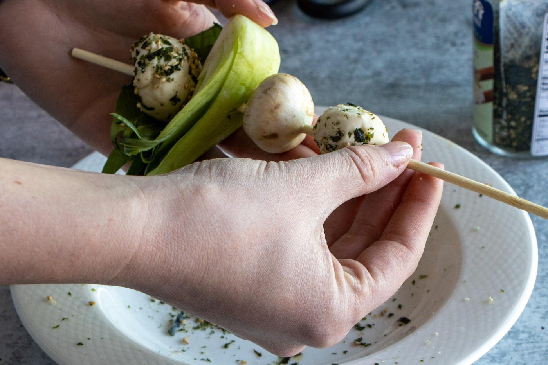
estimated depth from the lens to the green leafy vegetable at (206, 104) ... 0.321 metres
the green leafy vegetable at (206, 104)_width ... 0.051 metres
